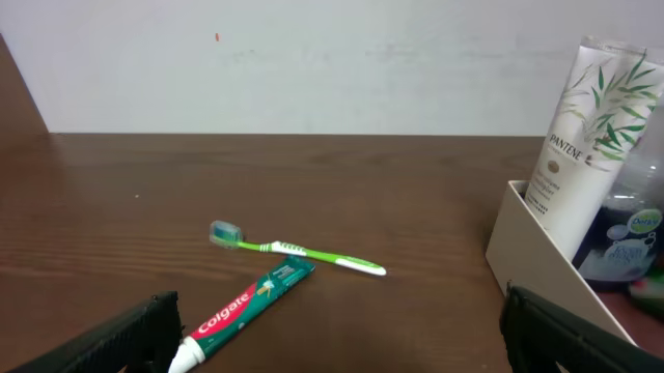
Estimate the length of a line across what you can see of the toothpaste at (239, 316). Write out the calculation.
Real size ≈ 2.1 cm
Endpoints: (229, 304), (245, 324)
Size in pixels = √((245 − 229)² + (324 − 304)²) = 26 px
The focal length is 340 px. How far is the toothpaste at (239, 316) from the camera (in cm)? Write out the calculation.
Distance from the camera = focal length × real size / size in pixels = 340 × 2.1 / 26 = 27.5 cm
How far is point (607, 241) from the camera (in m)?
0.28
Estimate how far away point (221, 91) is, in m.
0.59
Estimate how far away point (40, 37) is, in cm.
54.9
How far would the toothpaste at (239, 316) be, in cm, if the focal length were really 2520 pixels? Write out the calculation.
Distance from the camera = focal length × real size / size in pixels = 2520 × 2.1 / 26 = 203.5 cm
